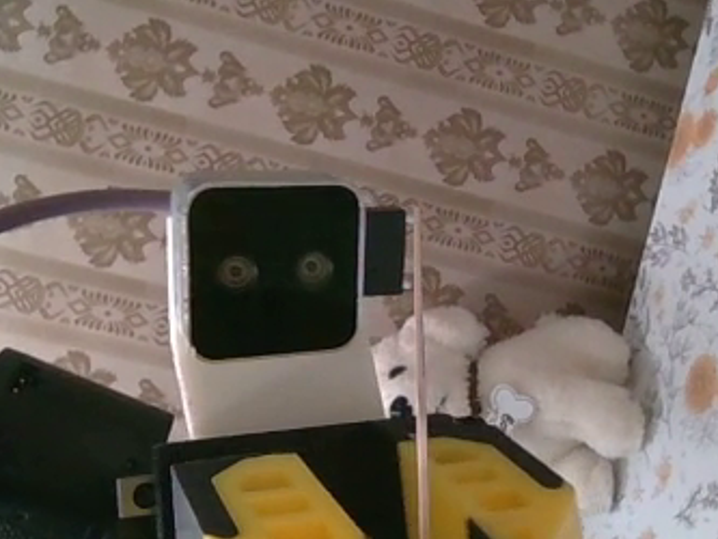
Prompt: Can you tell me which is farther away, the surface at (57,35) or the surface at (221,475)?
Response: The surface at (57,35)

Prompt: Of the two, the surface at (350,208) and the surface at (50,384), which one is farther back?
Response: The surface at (50,384)

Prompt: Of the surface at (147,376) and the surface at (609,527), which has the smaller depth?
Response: The surface at (609,527)

